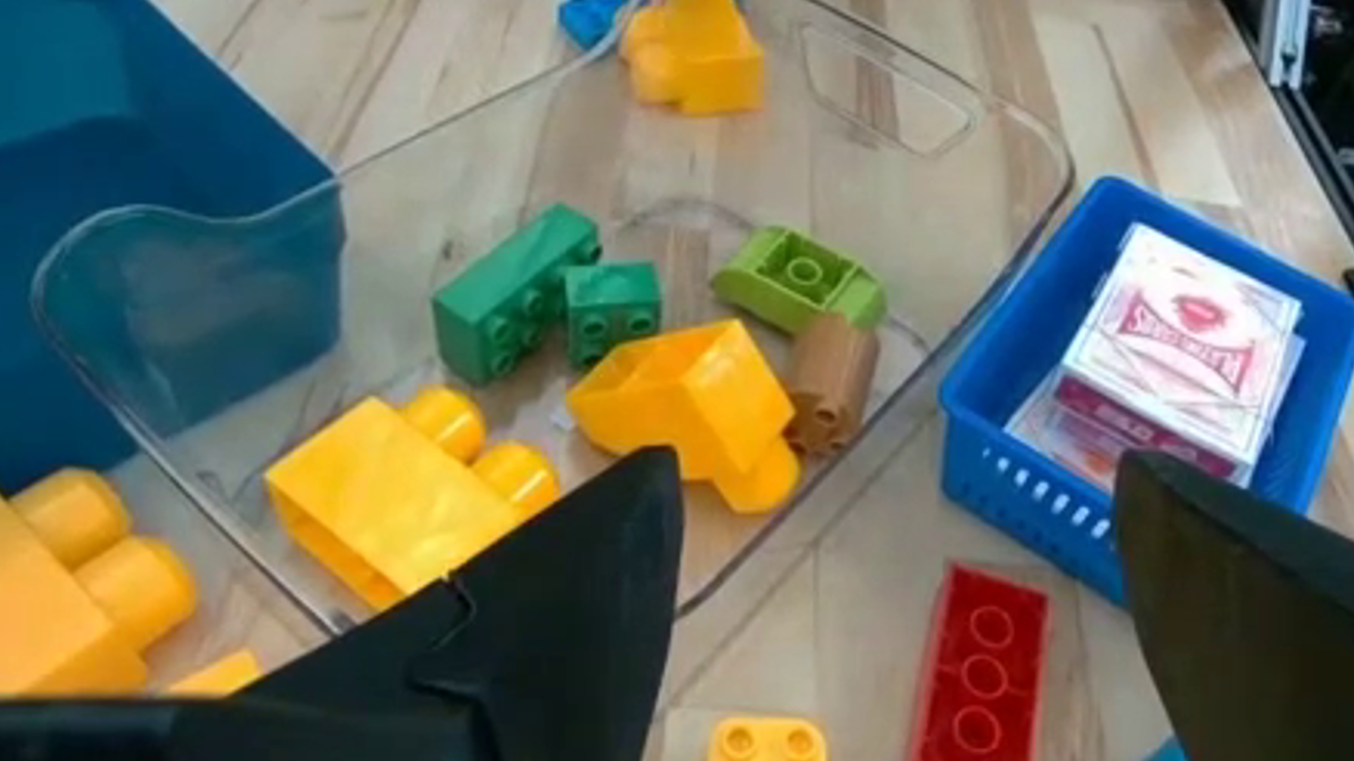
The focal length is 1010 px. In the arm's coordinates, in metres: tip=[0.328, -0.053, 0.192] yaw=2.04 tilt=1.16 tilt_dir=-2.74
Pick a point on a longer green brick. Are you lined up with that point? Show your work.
Longer green brick: at (499, 301)
Spot straight below the gripper: below the image
Gap right in the image ~ -0.096 m
Gap up in the image ~ 0.181 m
Image right, in the arm's axes = (cos(yaw), sin(yaw)) = (cos(2.04), sin(2.04)) = (-0.452, 0.892)
Image up, in the arm's axes = (-sin(yaw), cos(yaw)) = (-0.892, -0.452)
Move = gap right * image right + gap up * image up = -0.096 * (-0.452, 0.892) + 0.181 * (-0.892, -0.452) = (-0.118, -0.167) m
New position = tip + move = (0.328, -0.053) + (-0.118, -0.167) = (0.210, -0.220) m
Length of the move = sqrt((-0.118)**2 + (-0.167)**2) = 0.204 m
Lined up (within 0.02 m)? 0.204 >= 0.02, so no
